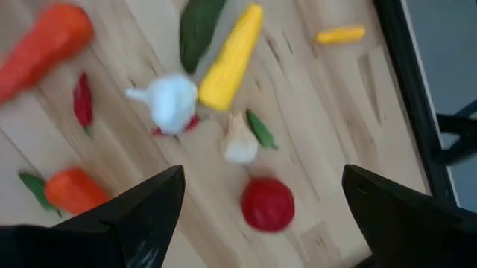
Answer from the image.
Q1. How far is the yellow corn cob @ (220, 83) in front of your fingers, counting only the direction they point?
A1. 161mm

Q2. How far should the end effector advance along its axis to be level with the red toy tomato @ (267, 196)?
A2. 140mm

Q3. For the fingers to point straight at the red toy tomato @ (267, 196), how much horizontal and vertical travel is needed?
A3. right 19mm and down 107mm

Q4. Estimate the sideways and vertical offset of the yellow corn cob @ (220, 83) from the gripper's line of sight.
A4. left 32mm and up 18mm

